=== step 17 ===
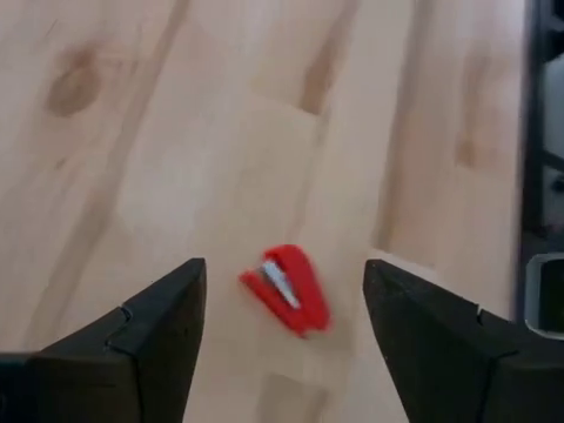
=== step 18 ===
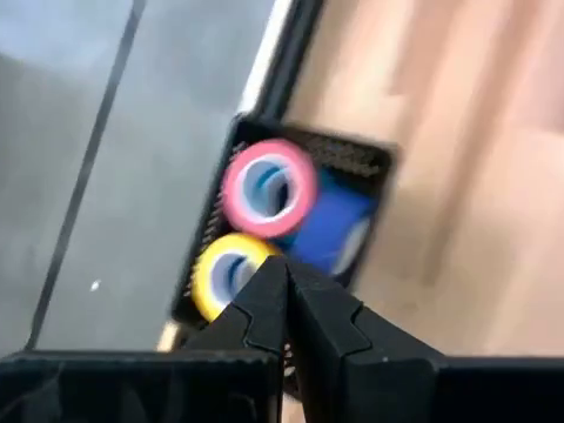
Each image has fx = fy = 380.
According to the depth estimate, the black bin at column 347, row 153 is 24.2 centimetres from the camera.
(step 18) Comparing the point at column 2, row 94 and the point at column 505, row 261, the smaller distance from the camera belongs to the point at column 505, row 261.
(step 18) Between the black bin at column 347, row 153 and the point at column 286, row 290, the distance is 16.9 centimetres.
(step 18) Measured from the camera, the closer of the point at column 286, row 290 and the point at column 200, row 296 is the point at column 286, row 290.
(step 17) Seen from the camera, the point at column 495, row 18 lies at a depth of 29.2 centimetres.
